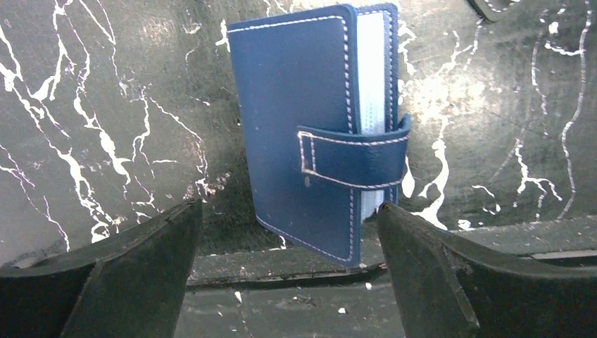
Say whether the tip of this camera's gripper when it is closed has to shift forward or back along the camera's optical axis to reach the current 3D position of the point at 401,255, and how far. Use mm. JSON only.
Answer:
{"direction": "back", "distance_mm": 30}

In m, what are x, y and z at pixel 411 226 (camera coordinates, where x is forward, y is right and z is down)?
(0.110, 0.043, 0.020)

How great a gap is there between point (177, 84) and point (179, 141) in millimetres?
33

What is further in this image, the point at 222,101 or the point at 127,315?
the point at 222,101

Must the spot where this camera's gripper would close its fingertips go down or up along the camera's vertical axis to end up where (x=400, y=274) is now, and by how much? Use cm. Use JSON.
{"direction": "down", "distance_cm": 2.3}

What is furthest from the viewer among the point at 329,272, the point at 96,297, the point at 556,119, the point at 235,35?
the point at 329,272

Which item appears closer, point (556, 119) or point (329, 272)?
point (556, 119)

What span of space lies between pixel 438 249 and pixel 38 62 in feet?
0.737

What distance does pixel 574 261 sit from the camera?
184 millimetres

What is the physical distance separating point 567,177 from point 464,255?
0.428 ft

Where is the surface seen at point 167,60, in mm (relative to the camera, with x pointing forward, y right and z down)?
(163, -68, -60)

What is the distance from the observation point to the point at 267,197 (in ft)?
0.513

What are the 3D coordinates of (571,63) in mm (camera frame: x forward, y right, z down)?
(140, 129, -50)

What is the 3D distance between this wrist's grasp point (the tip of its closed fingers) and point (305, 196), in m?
0.017

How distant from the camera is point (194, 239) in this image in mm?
144

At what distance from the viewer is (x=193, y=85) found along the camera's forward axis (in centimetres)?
16.7

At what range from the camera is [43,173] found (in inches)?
8.02

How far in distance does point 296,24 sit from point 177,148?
0.111 m

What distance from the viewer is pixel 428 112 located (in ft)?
0.514

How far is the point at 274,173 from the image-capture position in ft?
0.474

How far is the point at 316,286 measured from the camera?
216 millimetres

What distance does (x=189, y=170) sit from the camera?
7.40 inches

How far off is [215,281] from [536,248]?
21.3cm

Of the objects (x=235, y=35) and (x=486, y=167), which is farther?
(x=486, y=167)

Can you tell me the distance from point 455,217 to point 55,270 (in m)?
0.185

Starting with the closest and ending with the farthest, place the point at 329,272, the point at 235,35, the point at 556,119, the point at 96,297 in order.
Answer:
the point at 96,297 → the point at 235,35 → the point at 556,119 → the point at 329,272

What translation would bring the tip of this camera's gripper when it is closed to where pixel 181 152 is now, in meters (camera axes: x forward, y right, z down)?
(0.035, -0.065, -0.029)
